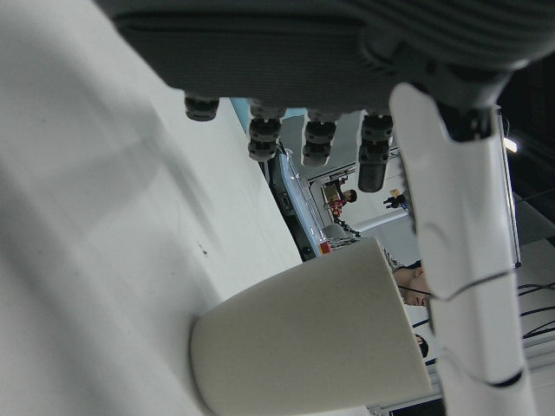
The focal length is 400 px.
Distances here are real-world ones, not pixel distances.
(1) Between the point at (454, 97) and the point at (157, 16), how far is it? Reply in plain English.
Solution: The distance is about 5.6 cm.
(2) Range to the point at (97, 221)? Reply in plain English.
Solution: Depth: 16.5 cm.
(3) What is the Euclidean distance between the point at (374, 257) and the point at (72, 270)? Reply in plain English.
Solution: I'd say 12.2 cm.
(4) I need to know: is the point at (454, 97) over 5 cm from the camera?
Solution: Yep.
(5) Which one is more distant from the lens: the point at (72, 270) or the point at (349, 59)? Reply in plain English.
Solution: My answer is the point at (72, 270).
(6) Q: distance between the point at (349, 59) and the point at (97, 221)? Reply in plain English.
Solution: About 12.9 cm apart.
